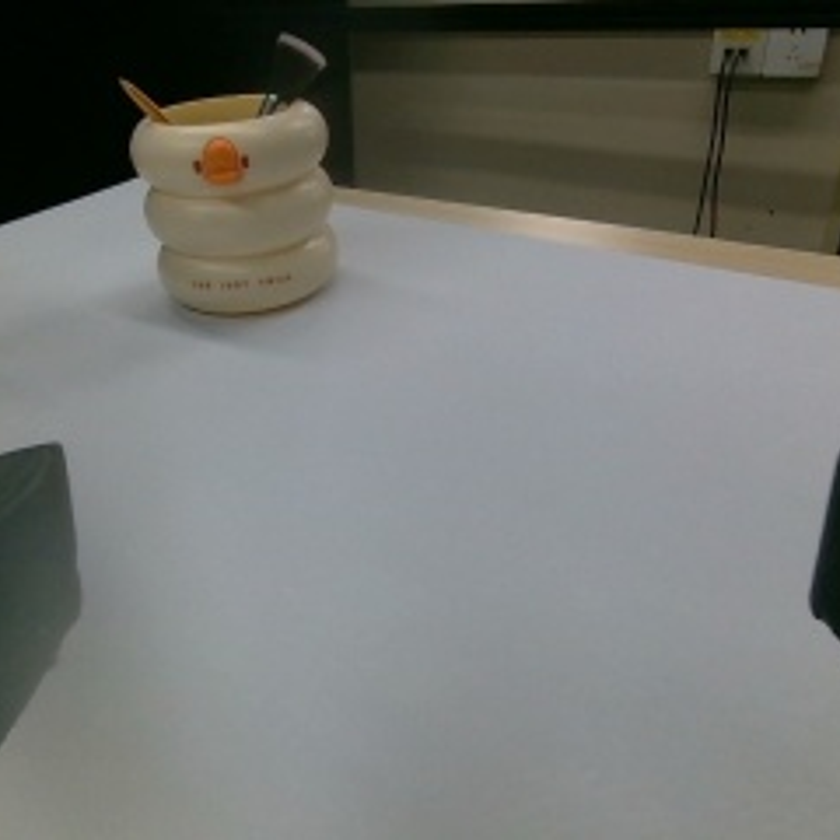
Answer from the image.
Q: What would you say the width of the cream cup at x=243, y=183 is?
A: 97 mm
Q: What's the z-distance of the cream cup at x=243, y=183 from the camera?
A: 368 mm
